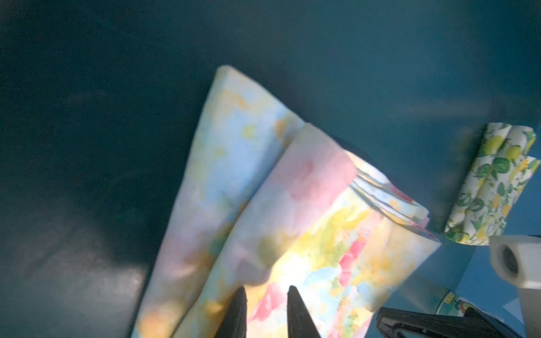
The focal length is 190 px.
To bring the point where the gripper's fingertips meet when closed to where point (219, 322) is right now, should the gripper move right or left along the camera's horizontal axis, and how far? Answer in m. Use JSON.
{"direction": "left", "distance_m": 0.022}

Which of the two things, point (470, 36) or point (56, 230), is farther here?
point (470, 36)

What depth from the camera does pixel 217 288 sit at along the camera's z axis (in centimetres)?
8.5

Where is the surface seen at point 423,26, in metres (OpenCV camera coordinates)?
(0.124, -0.116, 0.150)

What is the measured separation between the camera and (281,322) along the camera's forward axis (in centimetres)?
12.8

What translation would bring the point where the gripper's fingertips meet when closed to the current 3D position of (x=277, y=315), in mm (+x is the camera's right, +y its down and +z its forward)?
(7, 31, 30)

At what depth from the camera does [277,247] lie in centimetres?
8.6

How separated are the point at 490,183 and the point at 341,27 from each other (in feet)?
1.09

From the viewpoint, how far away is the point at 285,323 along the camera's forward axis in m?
0.13

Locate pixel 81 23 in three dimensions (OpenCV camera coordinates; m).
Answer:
(-0.063, -0.050, 0.064)

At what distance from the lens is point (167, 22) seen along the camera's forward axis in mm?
75

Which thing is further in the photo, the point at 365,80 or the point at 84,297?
the point at 365,80

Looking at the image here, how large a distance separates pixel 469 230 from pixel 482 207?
0.04 meters

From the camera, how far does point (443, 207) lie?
0.28 m

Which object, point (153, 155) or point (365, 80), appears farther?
point (365, 80)

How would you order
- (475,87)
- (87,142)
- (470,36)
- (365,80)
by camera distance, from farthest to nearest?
1. (475,87)
2. (470,36)
3. (365,80)
4. (87,142)

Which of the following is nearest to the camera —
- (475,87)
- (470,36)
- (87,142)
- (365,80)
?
(87,142)

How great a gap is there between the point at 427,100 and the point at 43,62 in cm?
26.1

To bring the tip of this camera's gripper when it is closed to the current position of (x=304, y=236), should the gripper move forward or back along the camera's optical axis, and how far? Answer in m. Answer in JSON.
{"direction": "forward", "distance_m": 0.019}

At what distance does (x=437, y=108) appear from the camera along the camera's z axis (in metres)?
0.20

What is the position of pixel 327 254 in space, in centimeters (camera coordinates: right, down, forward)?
(4.2, 4.7, 13.2)

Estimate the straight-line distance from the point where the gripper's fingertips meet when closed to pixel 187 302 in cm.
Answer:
3.8

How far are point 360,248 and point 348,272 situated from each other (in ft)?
0.07

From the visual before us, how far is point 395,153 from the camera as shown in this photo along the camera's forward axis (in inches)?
7.08

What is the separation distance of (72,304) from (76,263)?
20 millimetres

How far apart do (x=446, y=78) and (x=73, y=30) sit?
27.7 cm

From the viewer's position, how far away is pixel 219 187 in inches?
3.18
